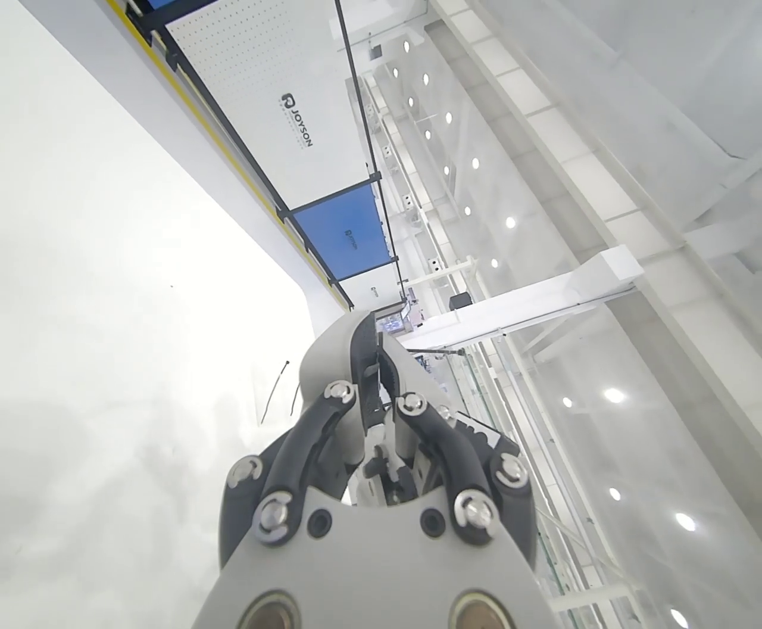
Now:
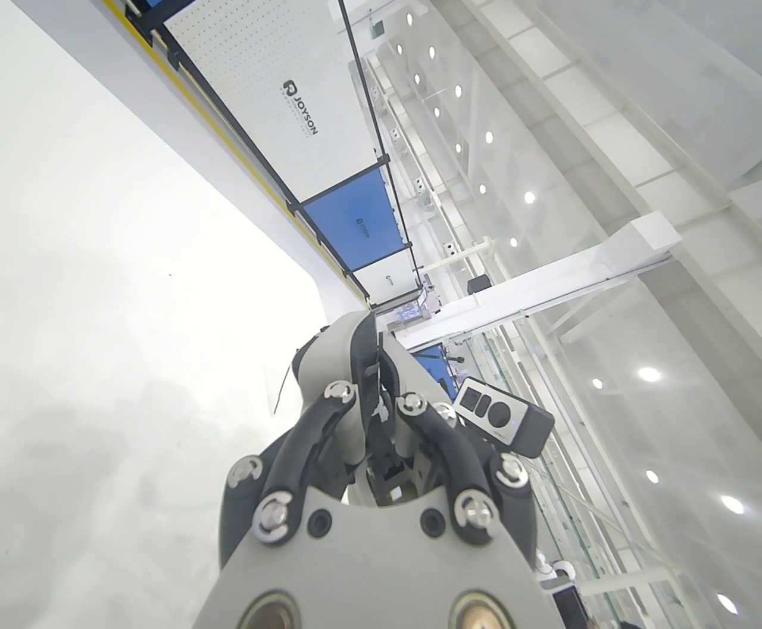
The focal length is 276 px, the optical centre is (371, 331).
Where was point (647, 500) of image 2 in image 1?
[610, 516]
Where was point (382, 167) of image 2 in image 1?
[373, 183]
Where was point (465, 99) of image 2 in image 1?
[455, 125]
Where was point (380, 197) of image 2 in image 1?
[370, 210]
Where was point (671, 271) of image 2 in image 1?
[634, 300]
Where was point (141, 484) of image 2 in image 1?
[139, 487]
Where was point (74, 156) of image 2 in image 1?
[89, 169]
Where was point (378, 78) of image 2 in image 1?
[373, 97]
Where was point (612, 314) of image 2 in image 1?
[582, 337]
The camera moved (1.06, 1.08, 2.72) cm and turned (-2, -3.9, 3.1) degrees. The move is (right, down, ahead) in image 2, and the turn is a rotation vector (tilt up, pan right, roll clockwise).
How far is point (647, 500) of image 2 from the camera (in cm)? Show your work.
Match in image 1: (610, 516)
Lens distortion: too large to triangulate
Depth: about 319.7 cm
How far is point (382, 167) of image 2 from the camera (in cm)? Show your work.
Match in image 1: (373, 183)
Lens distortion: small
With the camera's turn undone = (373, 183) rotated by (2, 3.9, -3.1) degrees = (384, 170)
Shift in y = 170 - 167 = 3 px, too small to triangulate
Depth: about 246.7 cm
